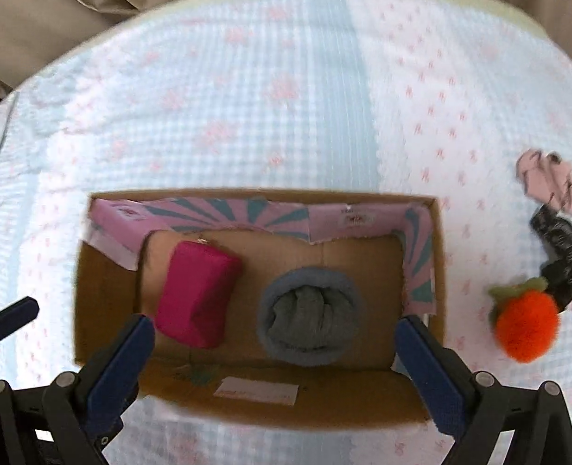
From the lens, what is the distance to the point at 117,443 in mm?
260

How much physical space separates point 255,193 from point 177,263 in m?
0.117

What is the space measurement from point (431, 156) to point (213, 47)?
37.5cm

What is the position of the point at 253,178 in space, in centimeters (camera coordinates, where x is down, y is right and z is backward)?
(-6.3, -3.7, -32.3)

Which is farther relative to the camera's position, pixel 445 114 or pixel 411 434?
pixel 445 114

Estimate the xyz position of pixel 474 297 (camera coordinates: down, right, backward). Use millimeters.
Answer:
(69, 205, -252)

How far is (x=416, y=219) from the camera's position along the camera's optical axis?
0.219 m

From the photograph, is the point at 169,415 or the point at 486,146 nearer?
the point at 169,415

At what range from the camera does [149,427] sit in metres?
0.266

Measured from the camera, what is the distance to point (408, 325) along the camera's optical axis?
9.8cm

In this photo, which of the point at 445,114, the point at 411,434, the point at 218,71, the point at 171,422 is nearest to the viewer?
the point at 411,434

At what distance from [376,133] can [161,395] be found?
34.7cm

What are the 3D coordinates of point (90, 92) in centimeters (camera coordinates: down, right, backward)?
(-29.5, -40.1, -43.3)

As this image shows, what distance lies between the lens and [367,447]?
23.0 centimetres

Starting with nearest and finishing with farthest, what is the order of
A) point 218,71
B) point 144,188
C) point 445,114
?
1. point 445,114
2. point 144,188
3. point 218,71

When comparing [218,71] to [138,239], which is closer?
[138,239]

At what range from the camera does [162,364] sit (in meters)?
0.252

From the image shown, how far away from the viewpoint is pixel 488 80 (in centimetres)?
30.4

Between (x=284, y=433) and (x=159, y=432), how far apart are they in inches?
6.30

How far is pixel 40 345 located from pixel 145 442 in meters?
0.255

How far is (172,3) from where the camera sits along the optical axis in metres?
0.483

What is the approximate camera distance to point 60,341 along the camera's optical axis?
1.029 ft

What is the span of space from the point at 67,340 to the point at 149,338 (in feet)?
1.204
